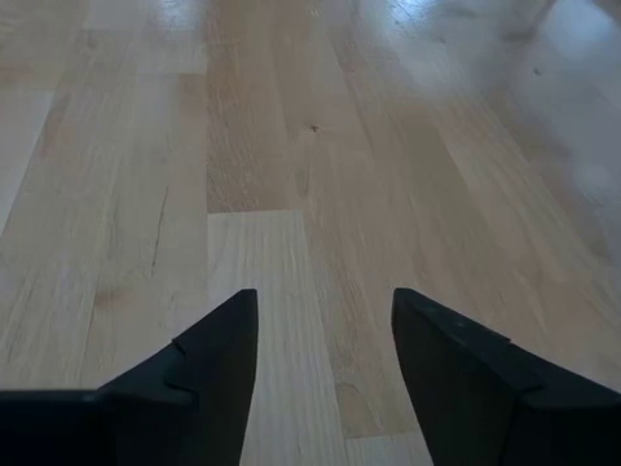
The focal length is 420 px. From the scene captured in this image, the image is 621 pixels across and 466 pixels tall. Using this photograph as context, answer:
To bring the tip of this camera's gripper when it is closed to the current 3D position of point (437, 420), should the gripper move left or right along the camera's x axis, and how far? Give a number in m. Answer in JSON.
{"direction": "right", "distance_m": 0.021}

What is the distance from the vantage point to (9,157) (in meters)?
0.20

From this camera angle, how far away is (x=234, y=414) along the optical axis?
79 millimetres

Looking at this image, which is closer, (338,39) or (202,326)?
(202,326)

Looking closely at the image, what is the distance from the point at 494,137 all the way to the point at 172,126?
185mm

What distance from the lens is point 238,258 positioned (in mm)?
177

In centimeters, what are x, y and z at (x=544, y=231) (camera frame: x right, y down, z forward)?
(11.2, -0.1, 20.9)

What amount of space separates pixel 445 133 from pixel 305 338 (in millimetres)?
155

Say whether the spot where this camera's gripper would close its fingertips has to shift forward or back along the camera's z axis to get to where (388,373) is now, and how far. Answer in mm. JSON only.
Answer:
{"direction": "forward", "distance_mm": 44}

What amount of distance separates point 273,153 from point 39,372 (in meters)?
0.14

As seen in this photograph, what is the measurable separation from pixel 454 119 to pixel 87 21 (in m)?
0.26

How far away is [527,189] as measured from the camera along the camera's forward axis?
8.92 inches

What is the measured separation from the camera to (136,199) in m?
0.19

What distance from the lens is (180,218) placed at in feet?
0.61

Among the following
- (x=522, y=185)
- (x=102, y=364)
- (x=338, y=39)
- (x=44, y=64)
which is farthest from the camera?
(x=338, y=39)

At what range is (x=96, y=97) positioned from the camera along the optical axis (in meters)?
0.23

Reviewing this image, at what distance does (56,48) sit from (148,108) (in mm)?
92

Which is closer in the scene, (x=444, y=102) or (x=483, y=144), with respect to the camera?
(x=483, y=144)

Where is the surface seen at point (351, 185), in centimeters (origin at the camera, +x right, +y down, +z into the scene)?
(2.0, -2.4, 21.3)

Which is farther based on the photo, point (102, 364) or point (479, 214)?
point (479, 214)

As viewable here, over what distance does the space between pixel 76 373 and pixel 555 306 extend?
18.8cm

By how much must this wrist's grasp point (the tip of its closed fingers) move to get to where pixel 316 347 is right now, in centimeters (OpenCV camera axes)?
(-0.2, 2.3, 4.7)

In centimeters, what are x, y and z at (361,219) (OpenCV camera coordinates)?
(2.4, -0.6, 19.9)

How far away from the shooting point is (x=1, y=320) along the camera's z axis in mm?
147

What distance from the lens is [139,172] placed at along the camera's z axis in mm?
201

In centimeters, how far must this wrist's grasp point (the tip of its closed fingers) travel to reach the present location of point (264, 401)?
5.4

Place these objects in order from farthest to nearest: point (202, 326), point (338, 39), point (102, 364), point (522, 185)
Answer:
1. point (338, 39)
2. point (522, 185)
3. point (102, 364)
4. point (202, 326)
